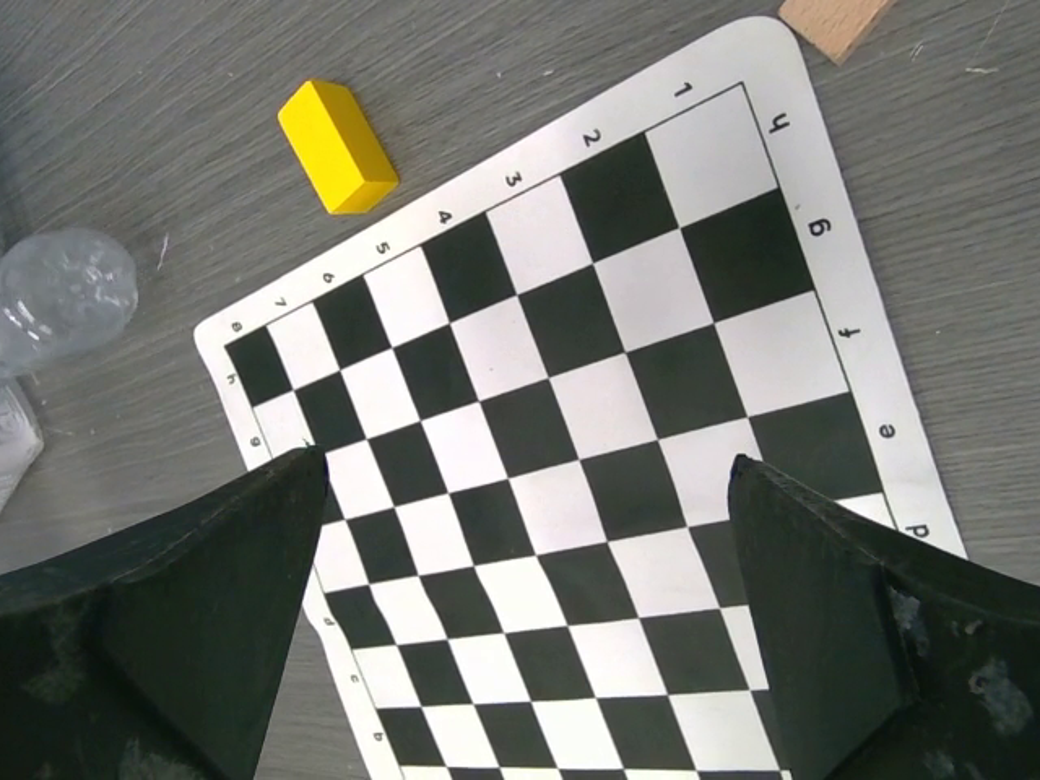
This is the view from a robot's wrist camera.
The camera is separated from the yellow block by 11.5 inches.
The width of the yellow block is 1.3 inches.
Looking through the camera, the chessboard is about 11.1 inches away.
